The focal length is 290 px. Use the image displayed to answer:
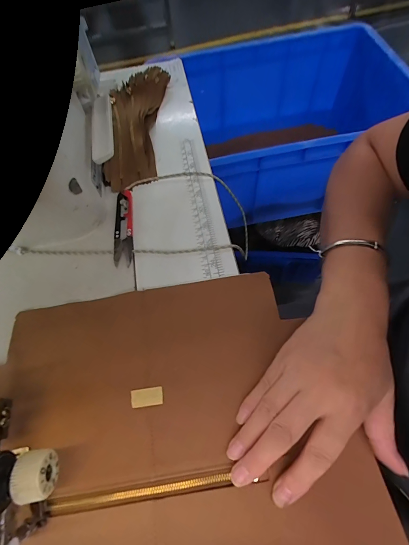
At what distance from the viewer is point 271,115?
2.684 feet

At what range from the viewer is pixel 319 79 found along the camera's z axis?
0.717 m

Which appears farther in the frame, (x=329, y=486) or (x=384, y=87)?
(x=384, y=87)

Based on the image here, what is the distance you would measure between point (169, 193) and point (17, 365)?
9.72 inches

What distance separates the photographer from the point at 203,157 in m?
0.386

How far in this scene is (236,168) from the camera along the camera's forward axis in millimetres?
495

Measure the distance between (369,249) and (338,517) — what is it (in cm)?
21.8

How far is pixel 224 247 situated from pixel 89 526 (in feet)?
0.877

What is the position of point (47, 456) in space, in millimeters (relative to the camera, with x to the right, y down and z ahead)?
(-73, 86, 135)

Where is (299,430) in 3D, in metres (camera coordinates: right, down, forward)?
(0.068, 0.114, 0.208)

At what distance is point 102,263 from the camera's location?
0.324 metres

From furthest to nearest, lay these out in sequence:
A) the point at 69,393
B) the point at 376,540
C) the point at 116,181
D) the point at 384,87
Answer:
the point at 384,87 → the point at 116,181 → the point at 69,393 → the point at 376,540

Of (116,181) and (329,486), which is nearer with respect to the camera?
(329,486)

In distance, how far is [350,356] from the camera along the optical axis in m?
0.217

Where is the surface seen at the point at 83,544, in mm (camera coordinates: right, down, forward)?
(-89, 200, 213)

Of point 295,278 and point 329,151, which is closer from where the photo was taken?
point 329,151

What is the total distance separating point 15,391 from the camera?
0.263 metres

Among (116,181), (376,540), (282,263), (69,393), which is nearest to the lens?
(376,540)

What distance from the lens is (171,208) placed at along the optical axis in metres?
0.355

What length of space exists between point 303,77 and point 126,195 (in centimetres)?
61.9

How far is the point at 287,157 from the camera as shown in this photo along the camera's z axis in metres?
0.496

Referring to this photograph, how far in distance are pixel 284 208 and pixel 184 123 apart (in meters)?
0.305

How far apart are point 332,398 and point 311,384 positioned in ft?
0.054
